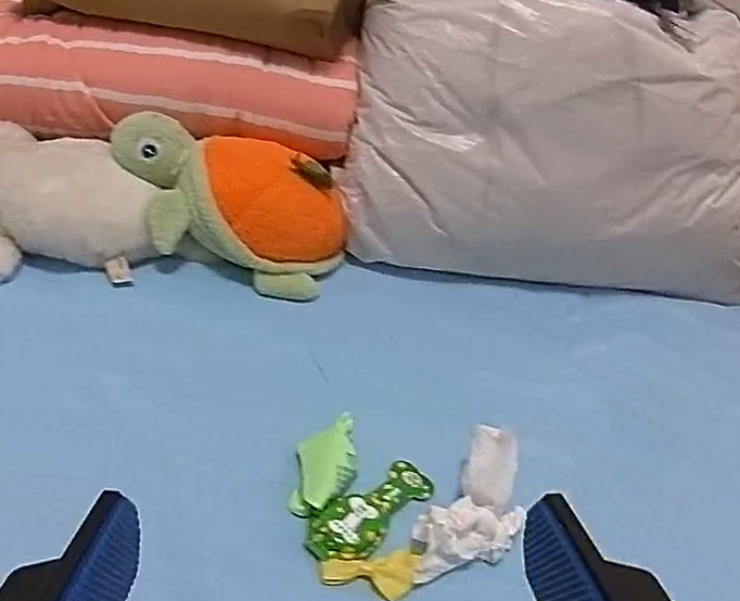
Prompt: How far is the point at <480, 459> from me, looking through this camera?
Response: 434 millimetres.

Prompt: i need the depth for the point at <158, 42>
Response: Somewhere near 658 millimetres.

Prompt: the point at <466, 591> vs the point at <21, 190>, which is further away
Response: Farther: the point at <21, 190>

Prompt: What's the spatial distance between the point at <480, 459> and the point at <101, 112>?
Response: Approximately 518 millimetres.

